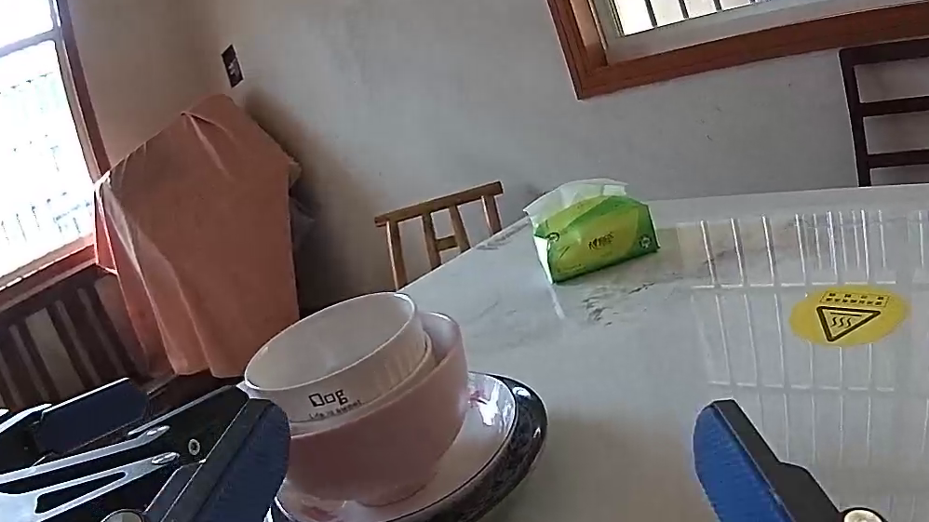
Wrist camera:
Would you say the green tissue pack is wider than 24 centimetres?
A: No B: Yes
A
which direction does the green tissue pack need to be dragged to reach the bowl at pixel (382,451), right or left?
A: left B: right
A
The bowl at pixel (382,451) is the target. Which way does the yellow warning sticker have to move in the image to reach it, right or left?
A: left B: right
A
